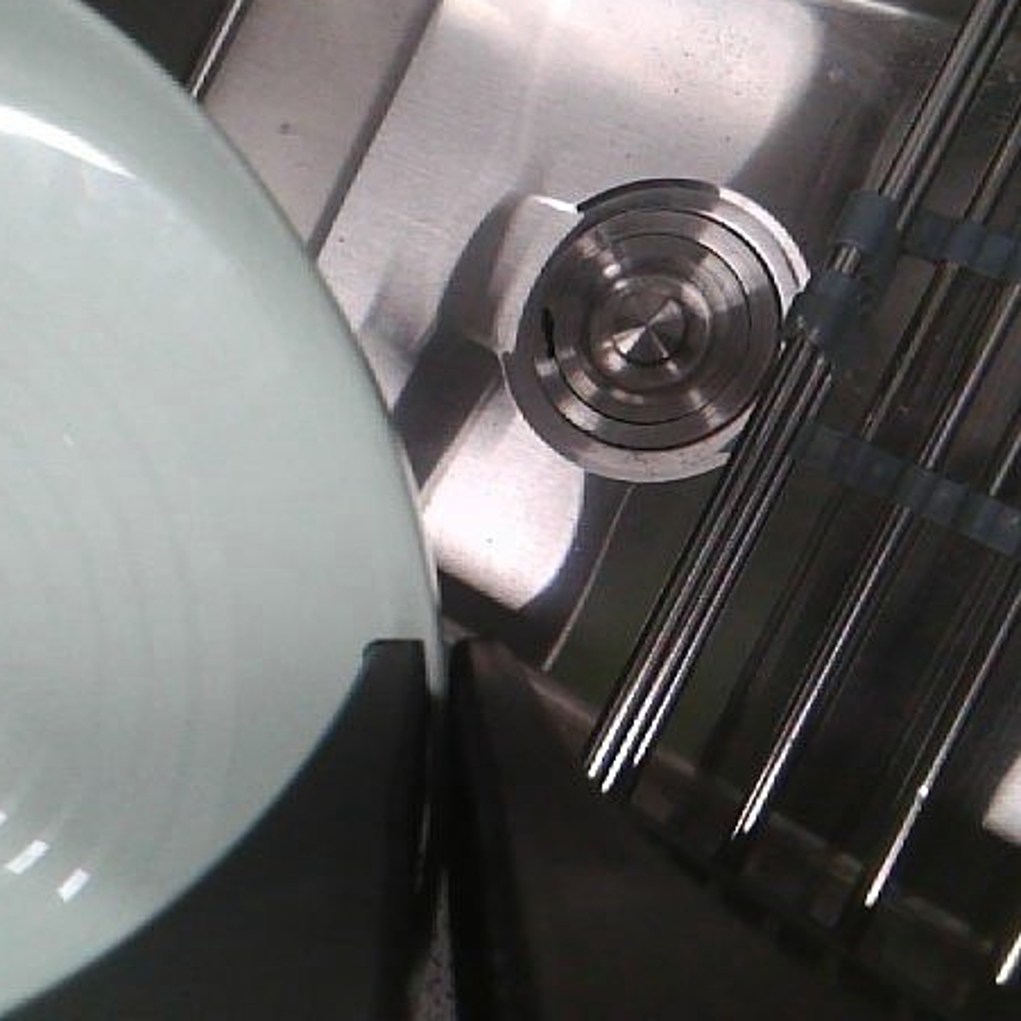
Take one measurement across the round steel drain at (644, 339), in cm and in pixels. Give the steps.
Real span ≈ 13.8 cm
Endpoints: (584, 464), (717, 189)
Apparent span = √((717 - 584)² + (464 - 189)²) = 305 px
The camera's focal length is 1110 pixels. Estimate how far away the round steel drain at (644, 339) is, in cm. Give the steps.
Depth = focal length × real span / apparent span = 1110 × 13.8 / 305 = 50.2 cm
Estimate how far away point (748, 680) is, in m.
0.412
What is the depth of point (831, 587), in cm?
39.5
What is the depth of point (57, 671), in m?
0.145
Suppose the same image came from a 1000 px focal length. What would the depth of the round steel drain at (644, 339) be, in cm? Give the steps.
Depth = focal length × real span / apparent span = 1000 × 13.8 / 305 = 45.2 cm
